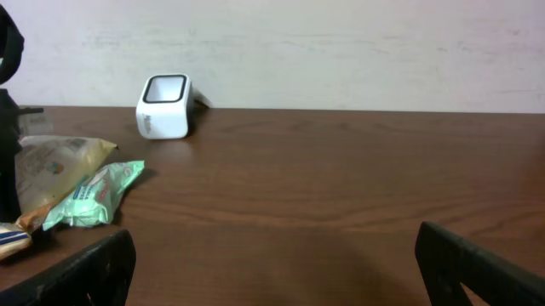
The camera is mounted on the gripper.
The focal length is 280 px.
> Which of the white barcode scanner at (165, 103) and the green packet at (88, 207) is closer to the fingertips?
the green packet
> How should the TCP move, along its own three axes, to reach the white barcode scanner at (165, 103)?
left 18.3 cm / down 5.0 cm / forward 39.4 cm
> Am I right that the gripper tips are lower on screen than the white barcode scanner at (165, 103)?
yes
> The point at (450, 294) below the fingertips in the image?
yes
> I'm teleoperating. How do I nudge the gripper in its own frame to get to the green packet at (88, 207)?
left 20.3 cm / down 11.2 cm / forward 17.8 cm
